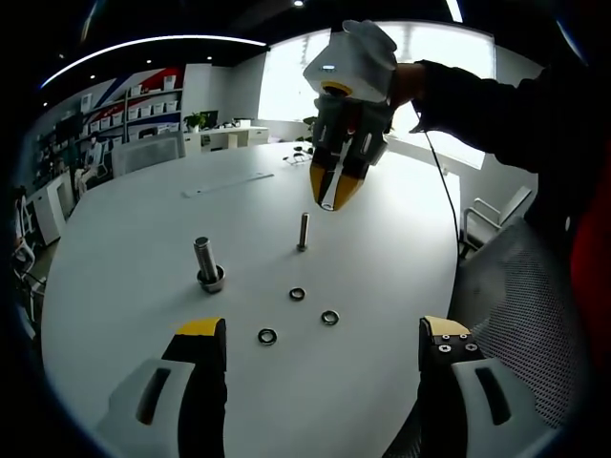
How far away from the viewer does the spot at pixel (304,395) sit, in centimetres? About 13 cm
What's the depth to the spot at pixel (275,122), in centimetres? About 395 cm
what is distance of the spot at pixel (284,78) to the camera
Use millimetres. About 3379 mm
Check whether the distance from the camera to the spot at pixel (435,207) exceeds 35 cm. Yes
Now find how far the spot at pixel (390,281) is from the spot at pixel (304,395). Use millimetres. About 197 mm
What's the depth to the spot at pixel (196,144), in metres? About 2.34 m
